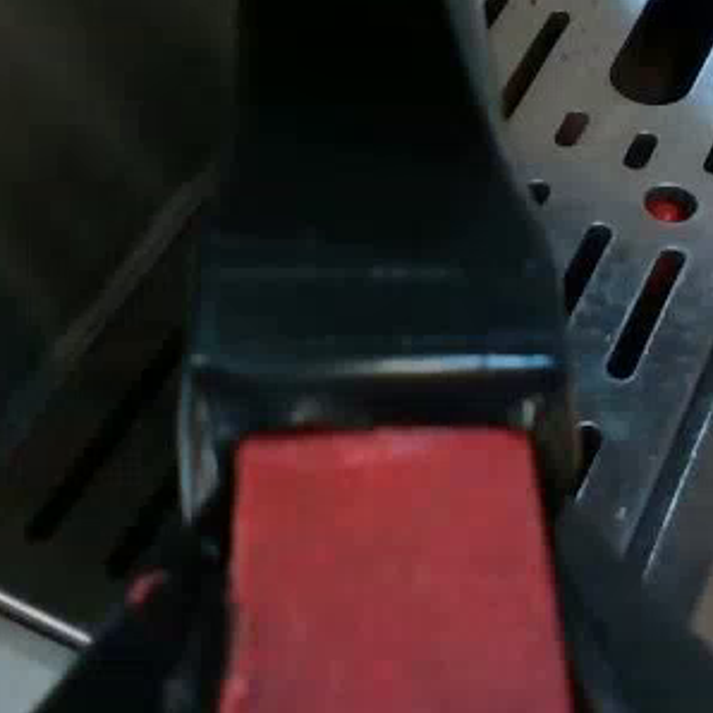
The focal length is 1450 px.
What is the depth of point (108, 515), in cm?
25.7
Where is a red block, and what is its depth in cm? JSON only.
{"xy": [395, 695], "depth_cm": 8.2}
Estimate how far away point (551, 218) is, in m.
0.30
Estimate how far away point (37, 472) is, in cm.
26.3
